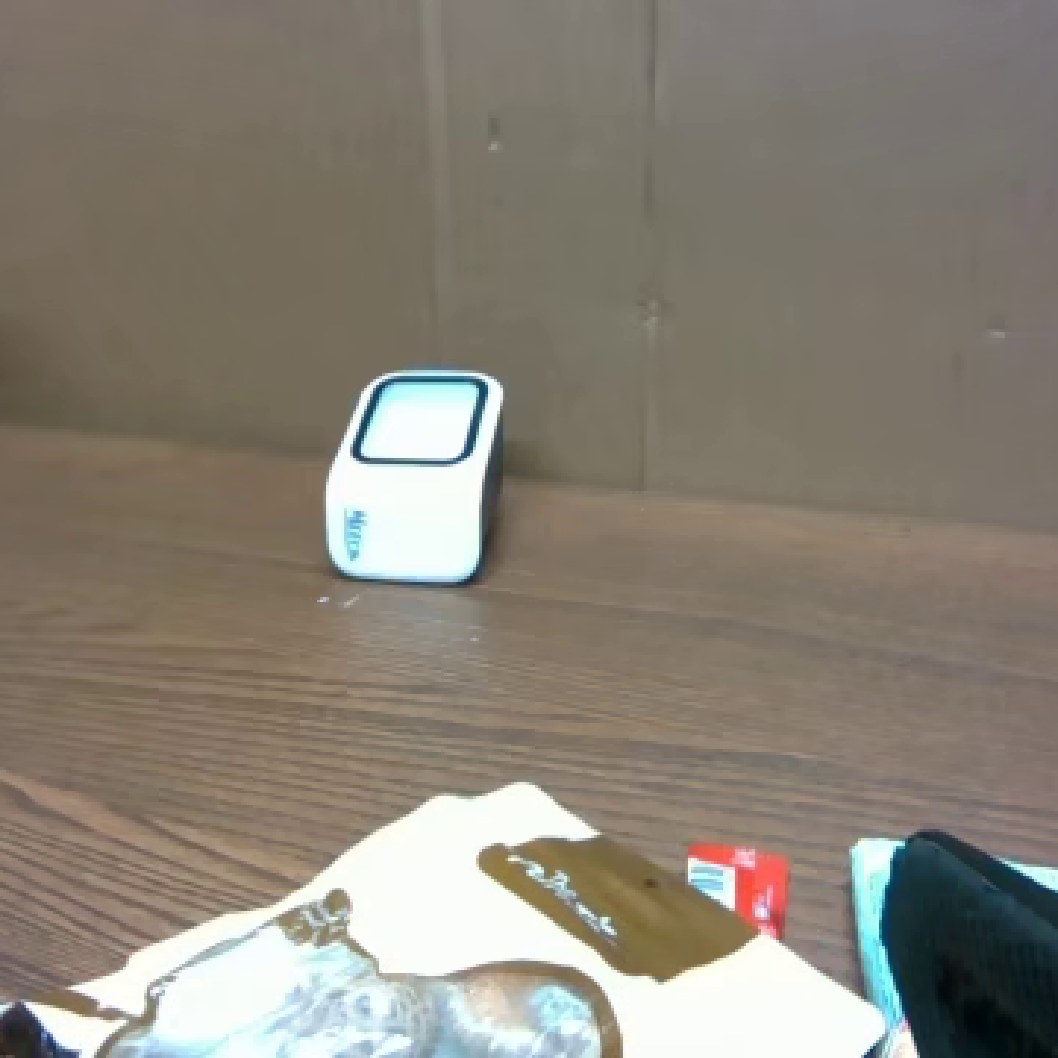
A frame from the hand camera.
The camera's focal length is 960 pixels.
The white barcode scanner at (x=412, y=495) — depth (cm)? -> 52.6 cm
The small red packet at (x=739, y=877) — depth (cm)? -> 32.7 cm
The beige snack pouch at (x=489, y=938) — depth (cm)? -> 28.3 cm
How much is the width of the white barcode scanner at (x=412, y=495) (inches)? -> 3.7 in
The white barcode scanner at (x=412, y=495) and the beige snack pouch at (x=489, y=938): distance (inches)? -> 11.1 in
